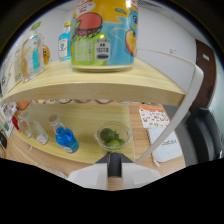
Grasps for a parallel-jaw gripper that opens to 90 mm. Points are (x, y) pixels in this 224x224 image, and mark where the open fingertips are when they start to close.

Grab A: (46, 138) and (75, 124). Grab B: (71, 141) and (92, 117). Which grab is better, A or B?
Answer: A

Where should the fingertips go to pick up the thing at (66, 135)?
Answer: [[53, 144], [67, 118]]

